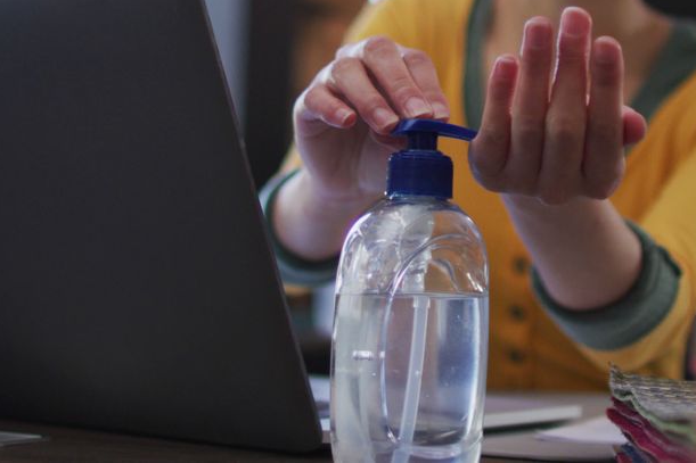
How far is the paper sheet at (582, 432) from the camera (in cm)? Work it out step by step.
Edge pixels: (537, 434), (625, 436)
Physical span: about 5.8 cm
Span in pixels = sqrt((625 - 537)^2 + (436 - 434)^2) = 88 px
Focal length: about 1080 px
Distance = focal length * physical span / span in pixels = 1080 * 5.8 / 88 = 71.2 cm
